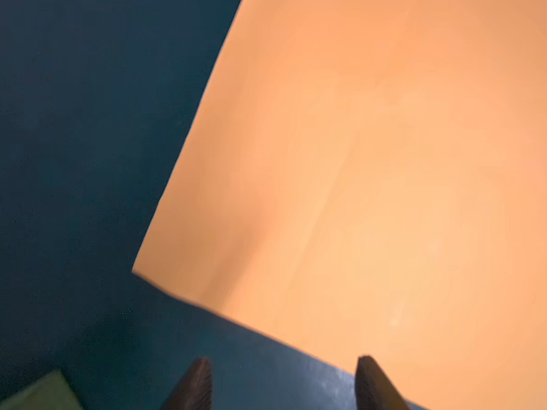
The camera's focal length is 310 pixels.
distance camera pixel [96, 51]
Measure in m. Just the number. 0.163
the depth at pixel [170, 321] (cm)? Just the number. 16.9
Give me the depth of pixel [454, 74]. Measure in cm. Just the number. 16.1
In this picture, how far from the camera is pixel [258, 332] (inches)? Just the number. 6.7
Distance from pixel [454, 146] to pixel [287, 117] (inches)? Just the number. 3.6
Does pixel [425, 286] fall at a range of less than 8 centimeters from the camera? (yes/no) No.
